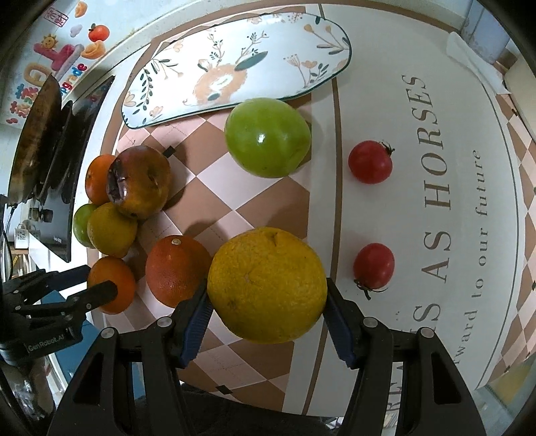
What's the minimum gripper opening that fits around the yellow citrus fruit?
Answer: 5.4 cm
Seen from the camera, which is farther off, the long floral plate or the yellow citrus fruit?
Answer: The long floral plate
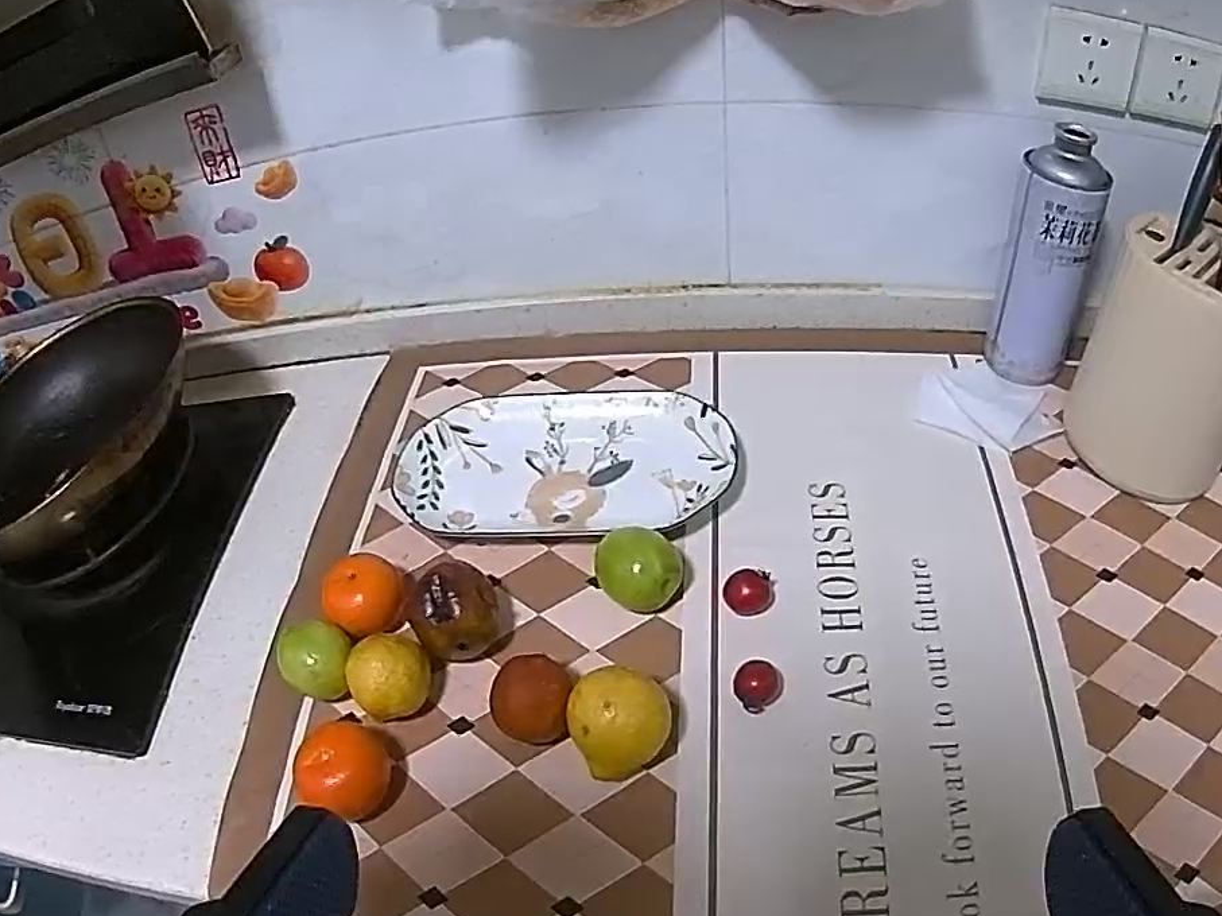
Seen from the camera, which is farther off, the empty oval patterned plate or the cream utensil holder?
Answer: The empty oval patterned plate
